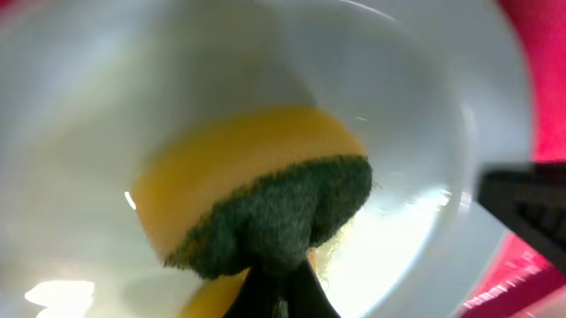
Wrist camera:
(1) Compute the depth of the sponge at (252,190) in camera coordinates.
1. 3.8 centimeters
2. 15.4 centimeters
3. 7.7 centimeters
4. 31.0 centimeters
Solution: 3.
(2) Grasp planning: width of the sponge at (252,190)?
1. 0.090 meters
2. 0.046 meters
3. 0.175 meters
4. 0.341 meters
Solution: 2.
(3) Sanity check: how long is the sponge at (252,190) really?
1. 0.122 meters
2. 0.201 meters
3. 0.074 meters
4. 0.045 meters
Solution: 3.
